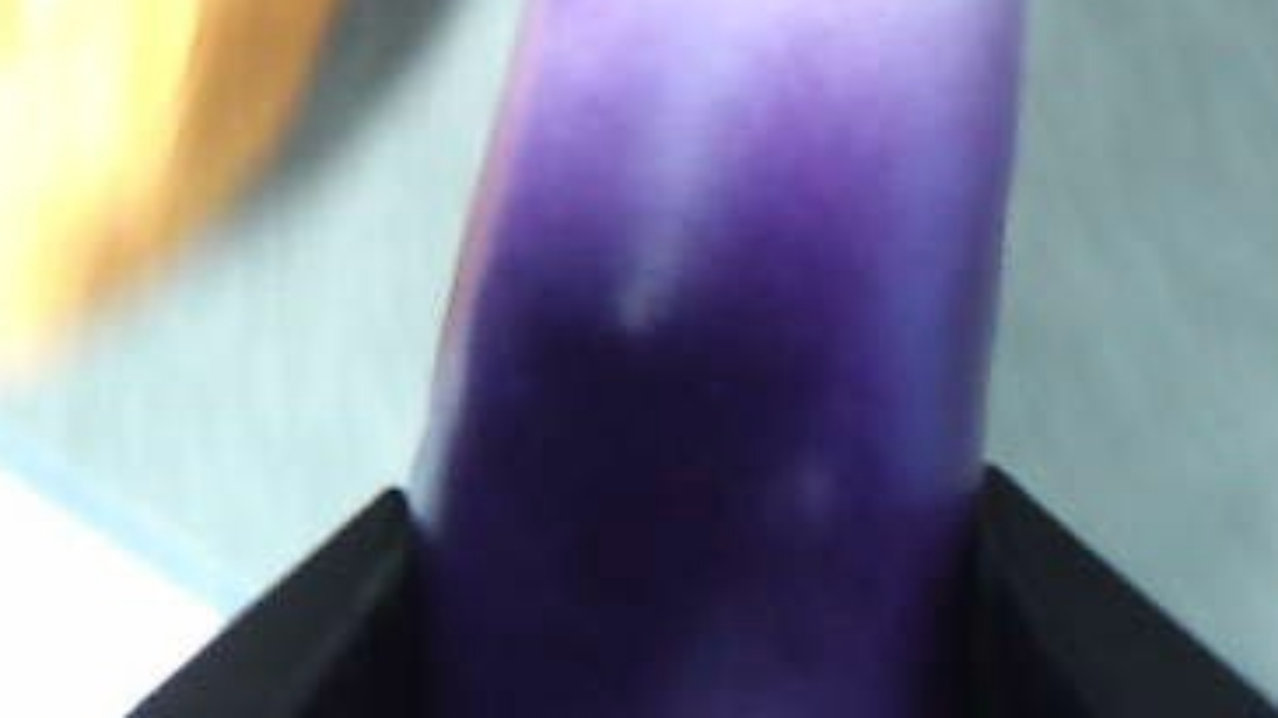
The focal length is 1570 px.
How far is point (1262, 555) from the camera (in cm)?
19.9
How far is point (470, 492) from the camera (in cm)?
9.7
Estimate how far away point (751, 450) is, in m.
0.09
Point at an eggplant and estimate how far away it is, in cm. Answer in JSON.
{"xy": [698, 474], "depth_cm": 9.1}
